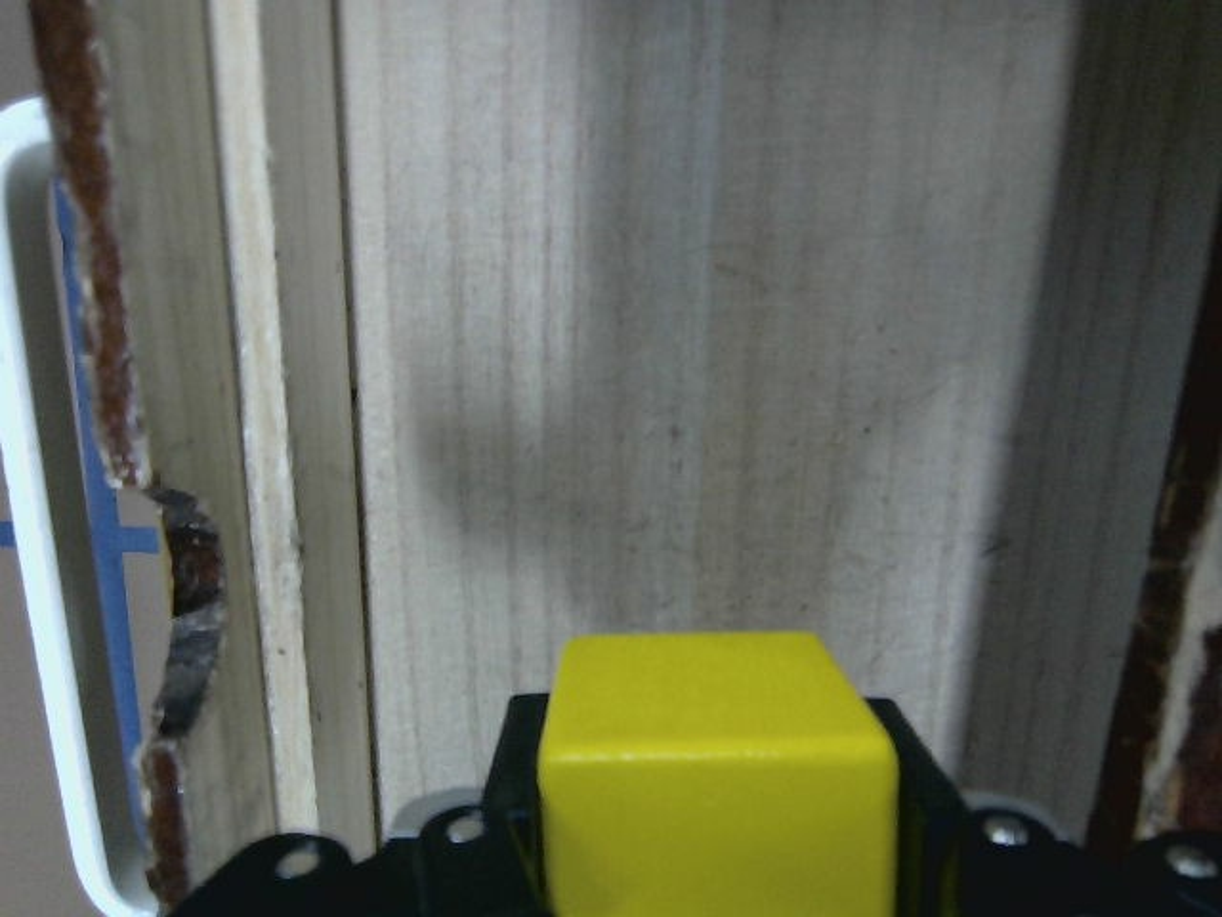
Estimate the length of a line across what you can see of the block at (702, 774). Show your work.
Actual size ≈ 4.9 cm
Opposite edges: (541, 774), (896, 774)
Apparent size = 896 - 541 = 355 px
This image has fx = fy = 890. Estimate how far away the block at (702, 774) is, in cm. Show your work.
Depth = focal length * actual size / apparent size = 890 * 4.9 / 355 = 12.3 cm
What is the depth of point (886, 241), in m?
0.182
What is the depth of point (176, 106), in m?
0.127
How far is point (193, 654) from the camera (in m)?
0.145
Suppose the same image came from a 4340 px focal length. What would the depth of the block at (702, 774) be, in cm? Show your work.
Depth = focal length * actual size / apparent size = 4340 * 4.9 / 355 = 59.9 cm
